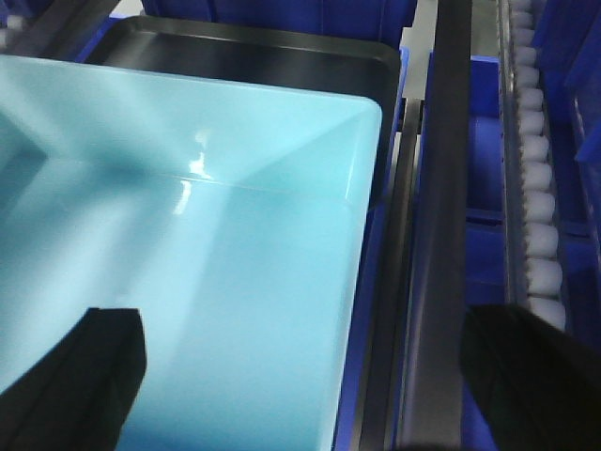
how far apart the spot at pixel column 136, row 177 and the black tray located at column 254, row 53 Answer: approx 24.2cm
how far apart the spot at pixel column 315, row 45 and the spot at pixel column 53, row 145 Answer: approx 29.8cm
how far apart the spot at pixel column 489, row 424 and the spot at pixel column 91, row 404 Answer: approx 8.0cm
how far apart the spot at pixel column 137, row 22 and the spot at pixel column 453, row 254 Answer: approx 49.8cm
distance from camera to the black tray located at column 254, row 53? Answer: Roughly 56.0cm.
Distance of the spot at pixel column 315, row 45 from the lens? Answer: Looks like 53.7cm.
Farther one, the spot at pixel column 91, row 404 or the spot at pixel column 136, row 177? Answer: The spot at pixel column 136, row 177 is farther.
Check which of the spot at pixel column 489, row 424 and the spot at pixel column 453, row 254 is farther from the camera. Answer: The farther one is the spot at pixel column 453, row 254.
